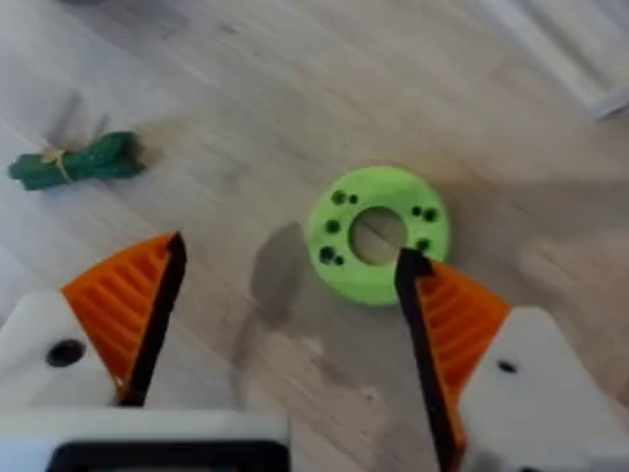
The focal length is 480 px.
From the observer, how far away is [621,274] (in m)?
0.30

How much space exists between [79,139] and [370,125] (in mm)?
222

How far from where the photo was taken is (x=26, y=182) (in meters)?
0.35

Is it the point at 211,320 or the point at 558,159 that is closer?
the point at 558,159

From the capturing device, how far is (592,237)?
30.4 cm

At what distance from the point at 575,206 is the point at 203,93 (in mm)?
257

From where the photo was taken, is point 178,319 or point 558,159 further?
point 178,319

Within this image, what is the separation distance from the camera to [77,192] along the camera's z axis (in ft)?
1.18

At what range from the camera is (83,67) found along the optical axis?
35.8 centimetres

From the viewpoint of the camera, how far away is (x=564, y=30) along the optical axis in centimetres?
28.7

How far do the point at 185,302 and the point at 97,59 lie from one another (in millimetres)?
198

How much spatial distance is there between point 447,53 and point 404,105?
4.2cm

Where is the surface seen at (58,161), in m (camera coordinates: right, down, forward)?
(-0.186, -0.054, 0.336)

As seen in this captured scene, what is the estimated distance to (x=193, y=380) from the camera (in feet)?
1.14

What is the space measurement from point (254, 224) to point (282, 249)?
27 mm

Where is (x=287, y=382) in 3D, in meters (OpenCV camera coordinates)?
(-0.019, 0.102, 0.337)

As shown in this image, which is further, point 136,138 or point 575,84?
point 136,138

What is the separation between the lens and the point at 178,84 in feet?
1.13

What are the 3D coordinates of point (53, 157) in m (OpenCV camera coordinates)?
(-0.191, -0.057, 0.338)

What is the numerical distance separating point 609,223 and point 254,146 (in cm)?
22.9

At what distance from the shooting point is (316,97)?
32.7cm
